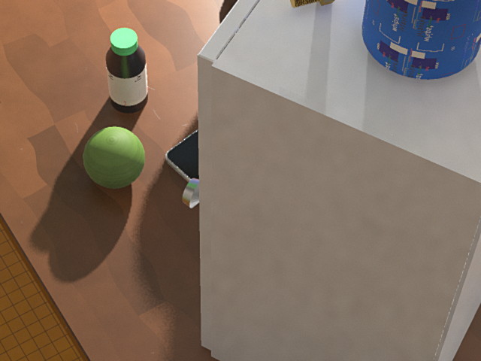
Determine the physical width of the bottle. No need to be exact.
Around 4 cm
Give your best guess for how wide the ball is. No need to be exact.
Around 7 cm
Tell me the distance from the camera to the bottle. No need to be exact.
Around 142 cm
